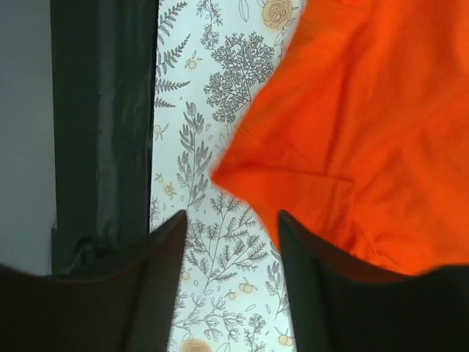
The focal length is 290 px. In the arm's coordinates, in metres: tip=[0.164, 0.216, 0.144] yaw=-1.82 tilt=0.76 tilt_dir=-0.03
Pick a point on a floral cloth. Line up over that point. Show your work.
Floral cloth: at (222, 48)
Going straight down, the gripper lands at: (261, 181)
Error right in the picture ~ -0.039 m
Error up in the picture ~ 0.124 m
Picture right, in the arm's axes = (cos(yaw), sin(yaw)) = (cos(-1.82), sin(-1.82)) = (-0.247, -0.969)
Picture up, in the arm's axes = (-sin(yaw), cos(yaw)) = (0.969, -0.247)
Move = error right * picture right + error up * picture up = -0.039 * (-0.247, -0.969) + 0.124 * (0.969, -0.247) = (0.130, 0.007) m
New position = tip + move = (0.164, 0.216) + (0.130, 0.007) = (0.294, 0.223) m
Length of the move = sqrt(0.130**2 + 0.007**2) = 0.130 m
Already lined up (within 0.02 m)? 0.130 >= 0.02, so no
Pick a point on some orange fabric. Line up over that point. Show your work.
Orange fabric: at (350, 142)
Going straight down, the gripper lands at: (261, 181)
Error right in the picture ~ 0.078 m
Error up in the picture ~ 0.037 m
Picture right, in the arm's axes = (cos(yaw), sin(yaw)) = (cos(-1.82), sin(-1.82)) = (-0.247, -0.969)
Picture up, in the arm's axes = (-sin(yaw), cos(yaw)) = (0.969, -0.247)
Move = error right * picture right + error up * picture up = 0.078 * (-0.247, -0.969) + 0.037 * (0.969, -0.247) = (0.017, -0.085) m
New position = tip + move = (0.164, 0.216) + (0.017, -0.085) = (0.181, 0.131) m
Length of the move = sqrt(0.017**2 + (-0.085)**2) = 0.087 m
Already lined up (within 0.02 m)? 0.087 >= 0.02, so no
